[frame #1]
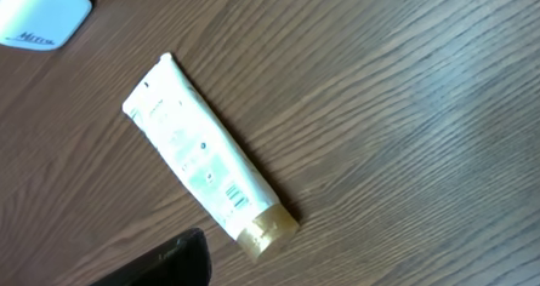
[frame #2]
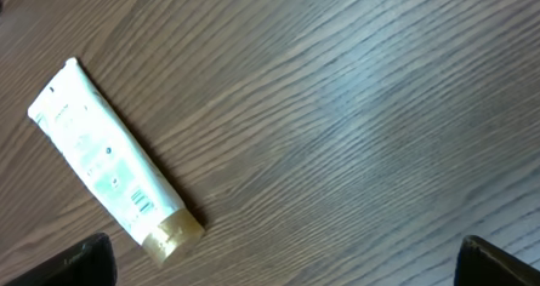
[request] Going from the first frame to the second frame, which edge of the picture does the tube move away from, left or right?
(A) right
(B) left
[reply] A
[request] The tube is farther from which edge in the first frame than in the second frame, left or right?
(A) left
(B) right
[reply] A
